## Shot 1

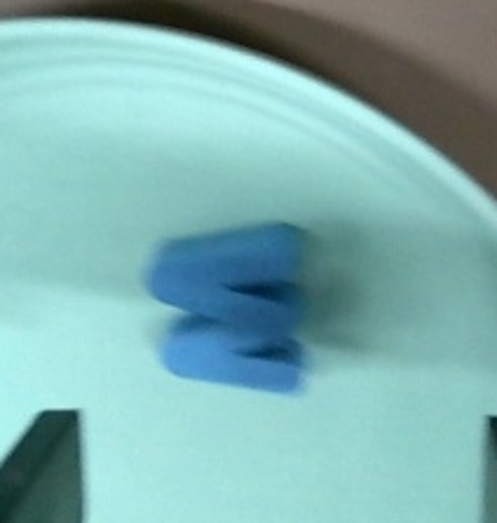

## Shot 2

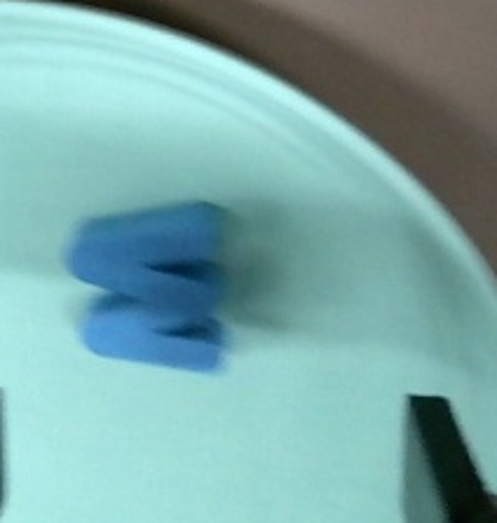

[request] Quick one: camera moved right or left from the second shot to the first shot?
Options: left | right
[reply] left
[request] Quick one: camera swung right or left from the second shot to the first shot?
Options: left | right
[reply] left
